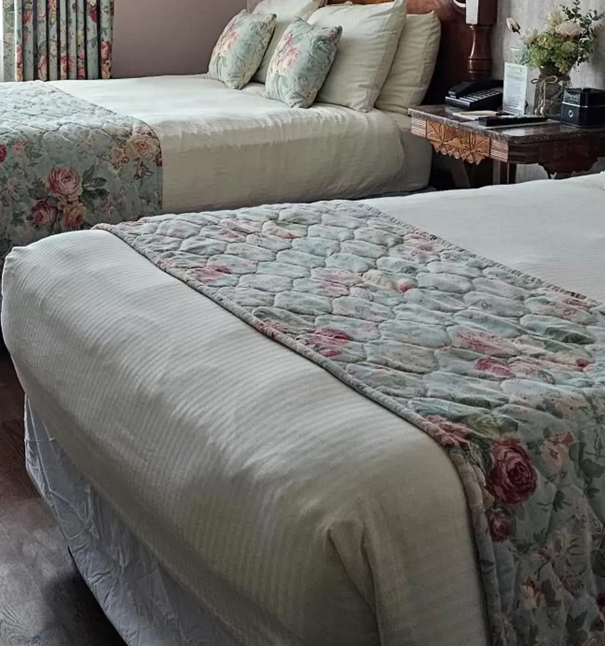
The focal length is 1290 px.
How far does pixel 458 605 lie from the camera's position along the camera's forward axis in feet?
5.58

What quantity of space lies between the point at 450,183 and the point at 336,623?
3616 millimetres

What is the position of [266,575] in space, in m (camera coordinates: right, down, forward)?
(-0.05, 0.34, 1.75)

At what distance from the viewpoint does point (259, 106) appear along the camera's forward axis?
4934mm

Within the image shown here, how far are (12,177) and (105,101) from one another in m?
0.96

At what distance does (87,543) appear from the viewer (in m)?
2.68

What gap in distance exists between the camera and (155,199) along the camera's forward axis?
14.4 ft

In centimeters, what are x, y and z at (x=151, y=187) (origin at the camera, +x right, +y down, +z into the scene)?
(-51, -46, 437)

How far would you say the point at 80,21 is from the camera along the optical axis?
235 inches

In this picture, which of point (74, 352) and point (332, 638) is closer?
point (332, 638)

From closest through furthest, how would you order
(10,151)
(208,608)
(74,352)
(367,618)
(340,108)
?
(367,618) < (208,608) < (74,352) < (10,151) < (340,108)

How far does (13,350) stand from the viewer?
2754 mm

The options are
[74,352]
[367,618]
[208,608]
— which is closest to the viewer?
[367,618]

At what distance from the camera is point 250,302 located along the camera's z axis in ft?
7.82

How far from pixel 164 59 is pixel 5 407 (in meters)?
3.02

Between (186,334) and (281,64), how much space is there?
3.06m

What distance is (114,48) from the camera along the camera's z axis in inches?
244

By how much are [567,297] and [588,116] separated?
1858 mm

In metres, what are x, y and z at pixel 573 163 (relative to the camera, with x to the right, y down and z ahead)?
(0.86, -0.51, 4.21)

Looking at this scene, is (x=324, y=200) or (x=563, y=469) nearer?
(x=563, y=469)

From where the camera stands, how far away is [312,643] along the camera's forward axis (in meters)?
1.73

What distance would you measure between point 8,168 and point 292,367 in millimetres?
2336

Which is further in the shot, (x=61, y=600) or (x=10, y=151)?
(x=10, y=151)
